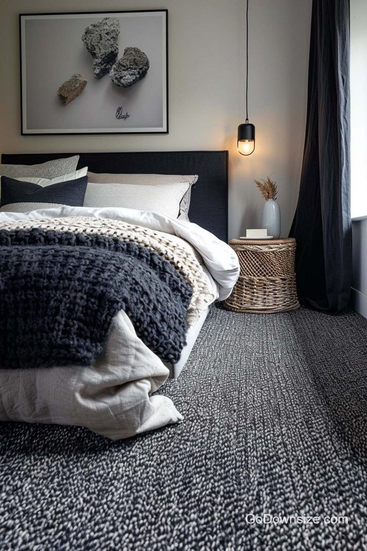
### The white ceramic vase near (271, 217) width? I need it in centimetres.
In reality, the white ceramic vase near (271, 217) is 11.6 cm wide.

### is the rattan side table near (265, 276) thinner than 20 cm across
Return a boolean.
false

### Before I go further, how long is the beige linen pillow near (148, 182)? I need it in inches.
The length of the beige linen pillow near (148, 182) is about 25.5 in.

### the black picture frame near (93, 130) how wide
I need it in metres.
For the black picture frame near (93, 130), the width is 0.984 m.

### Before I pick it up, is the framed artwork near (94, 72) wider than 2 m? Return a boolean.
false

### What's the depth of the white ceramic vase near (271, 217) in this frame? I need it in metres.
Looking through the camera, the white ceramic vase near (271, 217) is about 3.644 m away.

